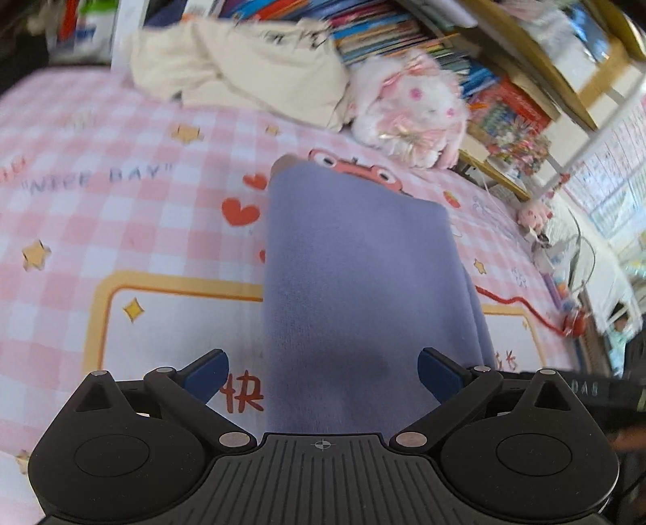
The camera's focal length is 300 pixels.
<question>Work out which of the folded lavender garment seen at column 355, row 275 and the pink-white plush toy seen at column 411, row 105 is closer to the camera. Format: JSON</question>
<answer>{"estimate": "folded lavender garment"}</answer>
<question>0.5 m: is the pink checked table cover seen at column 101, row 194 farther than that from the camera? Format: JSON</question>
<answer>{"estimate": false}</answer>
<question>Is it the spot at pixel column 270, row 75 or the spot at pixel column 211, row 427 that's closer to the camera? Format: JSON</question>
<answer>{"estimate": "spot at pixel column 211, row 427"}</answer>
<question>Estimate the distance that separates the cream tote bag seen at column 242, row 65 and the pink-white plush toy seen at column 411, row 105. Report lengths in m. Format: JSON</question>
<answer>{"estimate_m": 0.243}</answer>
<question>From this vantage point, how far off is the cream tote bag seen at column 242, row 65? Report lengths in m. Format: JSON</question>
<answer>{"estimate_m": 0.324}</answer>
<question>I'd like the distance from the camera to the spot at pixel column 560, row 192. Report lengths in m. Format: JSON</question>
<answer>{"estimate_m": 0.931}</answer>
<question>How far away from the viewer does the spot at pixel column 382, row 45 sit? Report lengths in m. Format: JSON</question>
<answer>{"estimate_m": 0.407}</answer>
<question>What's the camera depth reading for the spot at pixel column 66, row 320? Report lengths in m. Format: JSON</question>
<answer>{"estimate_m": 0.139}</answer>
